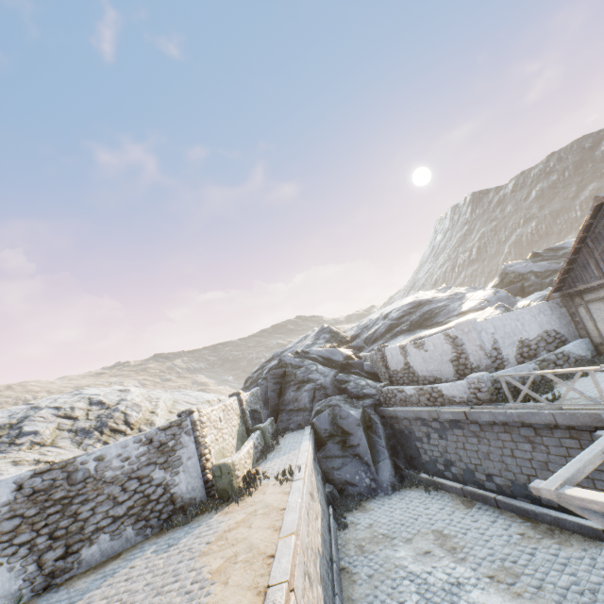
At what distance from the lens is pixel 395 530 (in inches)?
442

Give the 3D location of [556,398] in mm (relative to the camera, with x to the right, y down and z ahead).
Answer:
(8146, 3098, 9672)

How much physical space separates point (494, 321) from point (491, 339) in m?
0.84

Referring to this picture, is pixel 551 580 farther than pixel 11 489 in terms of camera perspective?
No

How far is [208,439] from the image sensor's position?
36.1 ft

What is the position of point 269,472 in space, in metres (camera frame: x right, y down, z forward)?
(-1.26, 6.57, 11.66)

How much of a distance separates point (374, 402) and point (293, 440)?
16.2 feet

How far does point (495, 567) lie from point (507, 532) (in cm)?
156

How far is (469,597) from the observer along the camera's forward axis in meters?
7.64

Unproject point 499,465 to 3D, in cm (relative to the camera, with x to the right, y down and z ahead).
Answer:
(699, 579, 1068)

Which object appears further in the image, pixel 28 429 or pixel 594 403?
pixel 28 429

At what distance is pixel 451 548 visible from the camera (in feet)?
31.1

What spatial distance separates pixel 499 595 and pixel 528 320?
9783mm

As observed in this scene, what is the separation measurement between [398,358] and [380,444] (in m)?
4.49

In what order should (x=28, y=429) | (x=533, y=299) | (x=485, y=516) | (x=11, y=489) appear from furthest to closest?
1. (x=533, y=299)
2. (x=28, y=429)
3. (x=485, y=516)
4. (x=11, y=489)

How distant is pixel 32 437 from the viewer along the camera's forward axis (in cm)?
1383

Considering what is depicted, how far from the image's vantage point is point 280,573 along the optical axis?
5320mm

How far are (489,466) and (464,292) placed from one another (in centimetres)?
2096

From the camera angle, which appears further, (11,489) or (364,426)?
(364,426)

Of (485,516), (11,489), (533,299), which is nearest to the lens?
(11,489)

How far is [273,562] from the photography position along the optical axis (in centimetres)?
571

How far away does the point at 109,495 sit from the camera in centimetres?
900

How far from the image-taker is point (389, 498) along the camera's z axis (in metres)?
13.6
